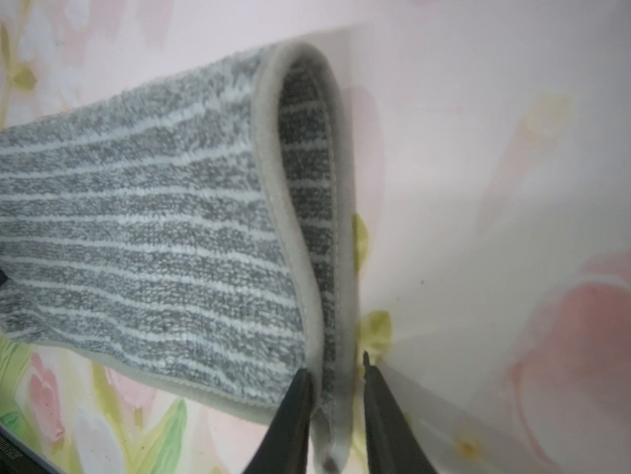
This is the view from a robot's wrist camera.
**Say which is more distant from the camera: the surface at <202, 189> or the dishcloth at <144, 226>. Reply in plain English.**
The dishcloth at <144, 226> is more distant.

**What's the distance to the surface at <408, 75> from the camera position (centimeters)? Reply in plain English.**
8.0 centimeters, roughly.

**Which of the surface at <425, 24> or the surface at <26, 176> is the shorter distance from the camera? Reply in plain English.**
The nearer one is the surface at <425, 24>.

